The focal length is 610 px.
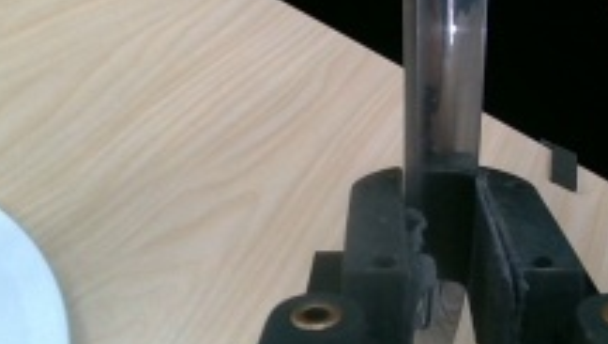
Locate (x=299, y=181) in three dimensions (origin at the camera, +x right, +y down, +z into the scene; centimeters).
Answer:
(-0.1, 0.6, 34.9)

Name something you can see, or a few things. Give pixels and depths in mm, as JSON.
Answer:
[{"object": "stem", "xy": [446, 54], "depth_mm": 91}]

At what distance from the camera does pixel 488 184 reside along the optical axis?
0.098m

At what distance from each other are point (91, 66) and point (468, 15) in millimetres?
321

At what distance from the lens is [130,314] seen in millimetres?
264

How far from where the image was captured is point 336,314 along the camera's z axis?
71mm

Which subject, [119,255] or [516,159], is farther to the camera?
[516,159]

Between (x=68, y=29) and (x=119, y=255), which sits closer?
(x=119, y=255)

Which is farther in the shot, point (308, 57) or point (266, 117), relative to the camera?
point (308, 57)

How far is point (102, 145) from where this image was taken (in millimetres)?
329

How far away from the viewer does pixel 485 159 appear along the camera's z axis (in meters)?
0.413

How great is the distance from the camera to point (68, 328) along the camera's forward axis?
9.49 inches

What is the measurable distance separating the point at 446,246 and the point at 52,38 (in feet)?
1.122

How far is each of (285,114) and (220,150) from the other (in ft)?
0.190

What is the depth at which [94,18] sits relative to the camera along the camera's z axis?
1.337ft

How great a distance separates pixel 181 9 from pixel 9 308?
0.855 feet

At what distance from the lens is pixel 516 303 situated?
0.074m

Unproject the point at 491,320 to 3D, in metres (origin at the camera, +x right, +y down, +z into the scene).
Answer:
(0.027, 0.021, 0.084)
